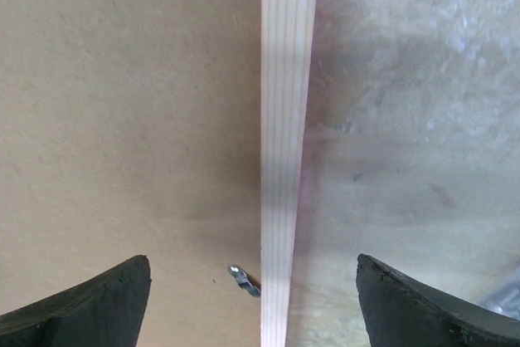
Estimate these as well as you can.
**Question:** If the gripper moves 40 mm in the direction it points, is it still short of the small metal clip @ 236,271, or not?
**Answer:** No.

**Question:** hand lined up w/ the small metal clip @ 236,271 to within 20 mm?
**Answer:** No.

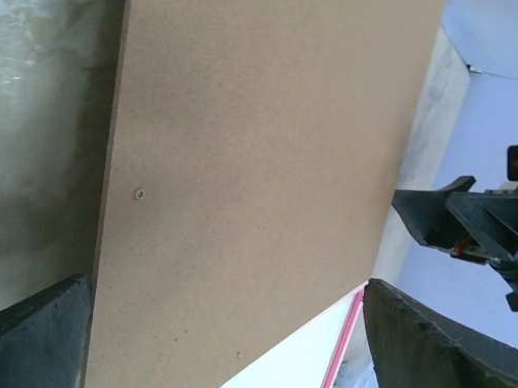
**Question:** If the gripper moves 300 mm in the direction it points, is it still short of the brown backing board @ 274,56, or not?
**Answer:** No.

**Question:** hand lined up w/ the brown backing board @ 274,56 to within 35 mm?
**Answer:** Yes.

